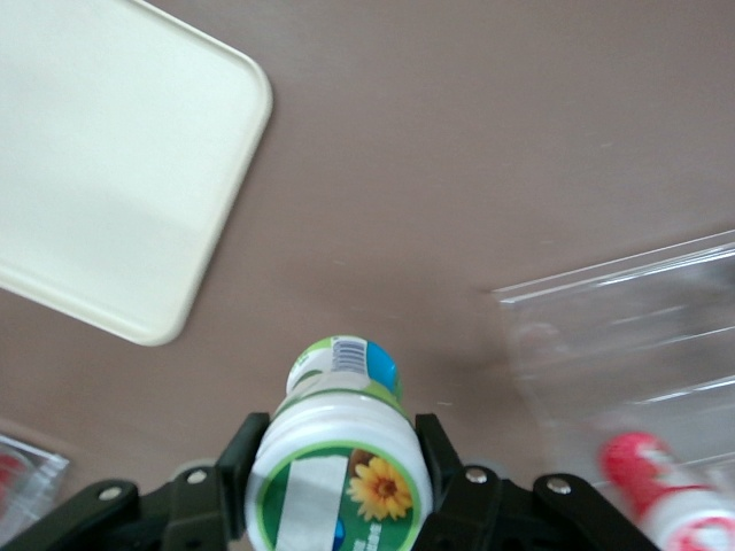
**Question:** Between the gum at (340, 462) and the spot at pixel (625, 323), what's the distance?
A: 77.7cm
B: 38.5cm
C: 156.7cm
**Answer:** B: 38.5cm

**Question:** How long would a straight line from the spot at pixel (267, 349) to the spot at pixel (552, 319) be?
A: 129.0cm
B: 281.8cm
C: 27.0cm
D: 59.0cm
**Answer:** C: 27.0cm

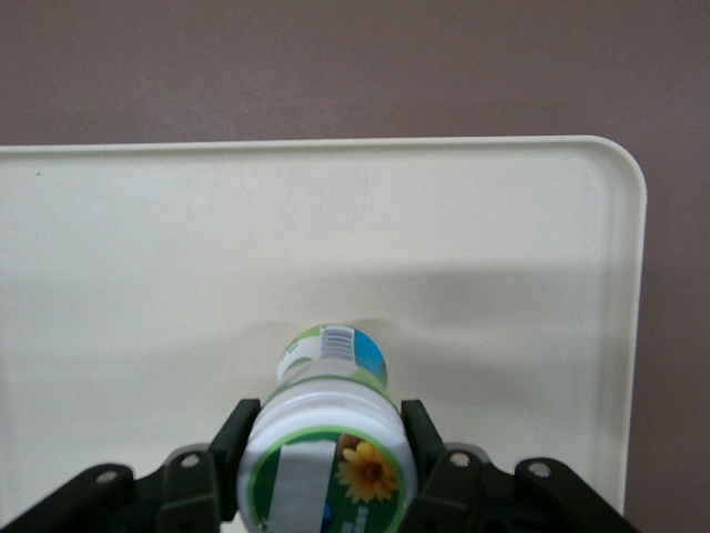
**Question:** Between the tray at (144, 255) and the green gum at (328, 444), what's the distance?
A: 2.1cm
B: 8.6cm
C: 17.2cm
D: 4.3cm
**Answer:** C: 17.2cm

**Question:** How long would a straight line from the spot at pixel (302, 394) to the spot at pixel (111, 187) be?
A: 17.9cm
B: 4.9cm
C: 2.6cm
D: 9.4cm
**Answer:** A: 17.9cm

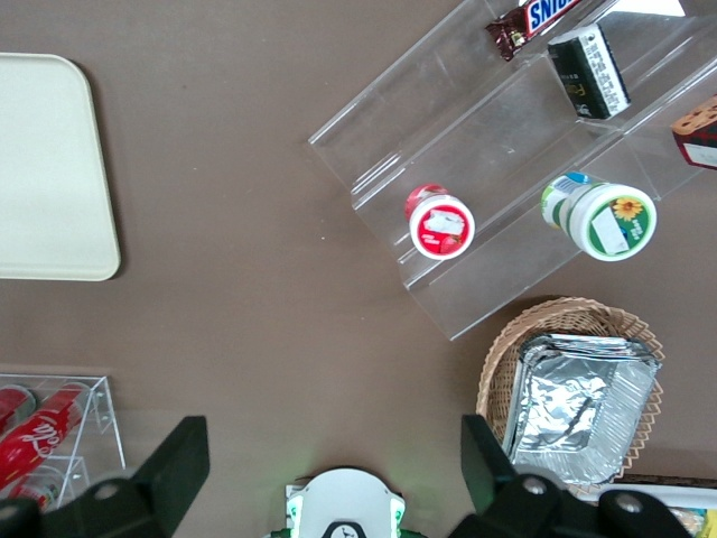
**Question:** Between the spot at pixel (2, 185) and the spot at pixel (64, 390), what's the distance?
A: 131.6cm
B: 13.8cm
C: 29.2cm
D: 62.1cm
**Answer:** C: 29.2cm

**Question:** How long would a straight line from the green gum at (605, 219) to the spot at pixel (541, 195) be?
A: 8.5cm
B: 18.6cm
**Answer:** A: 8.5cm

